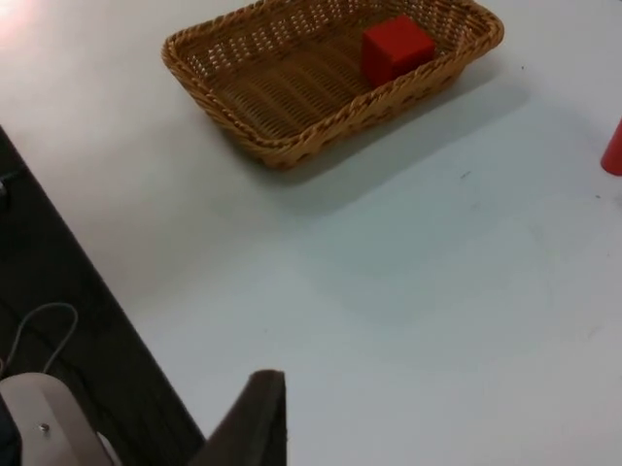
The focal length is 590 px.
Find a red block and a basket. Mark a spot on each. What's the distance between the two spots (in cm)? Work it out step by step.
Red block: at (396, 46), depth ≈ 54.5 cm
Basket: at (270, 68), depth ≈ 61.2 cm
Gap in the image plane ≈ 11.9 cm
Depth gap = 61.2 − 54.5 = 6.7 cm
Total distance = √(gap in the image plane² + depth gap²) = √(11.9² + 6.7²) = 13.7 cm
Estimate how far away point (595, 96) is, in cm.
59.7
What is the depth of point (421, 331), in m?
0.44
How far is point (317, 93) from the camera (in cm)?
58.7
